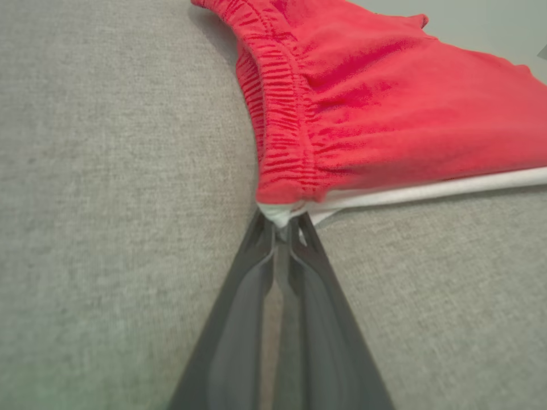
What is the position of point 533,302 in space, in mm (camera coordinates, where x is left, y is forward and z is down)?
(-103, 106, 39)

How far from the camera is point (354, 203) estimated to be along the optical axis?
0.110 metres

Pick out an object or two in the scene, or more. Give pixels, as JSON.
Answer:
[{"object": "gathered elastic band", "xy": [278, 113]}]

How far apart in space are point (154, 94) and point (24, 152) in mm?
55

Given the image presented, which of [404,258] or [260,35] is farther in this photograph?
[260,35]

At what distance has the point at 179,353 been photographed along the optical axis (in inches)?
2.83

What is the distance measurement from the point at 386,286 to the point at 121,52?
6.37 inches

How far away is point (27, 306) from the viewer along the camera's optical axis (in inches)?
2.72

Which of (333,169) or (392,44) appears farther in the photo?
(392,44)

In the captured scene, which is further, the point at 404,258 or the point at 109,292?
the point at 404,258

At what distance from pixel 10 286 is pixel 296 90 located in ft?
0.399

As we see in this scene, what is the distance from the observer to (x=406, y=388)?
8.0 cm

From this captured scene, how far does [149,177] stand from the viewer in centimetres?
9.8

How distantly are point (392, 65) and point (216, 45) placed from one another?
101mm

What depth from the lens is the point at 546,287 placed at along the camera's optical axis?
0.112 m

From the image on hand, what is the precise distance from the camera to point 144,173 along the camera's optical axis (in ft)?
0.322

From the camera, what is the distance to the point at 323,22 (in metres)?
0.154

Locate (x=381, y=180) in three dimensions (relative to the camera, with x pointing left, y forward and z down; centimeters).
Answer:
(-4.6, 11.6, -1.0)
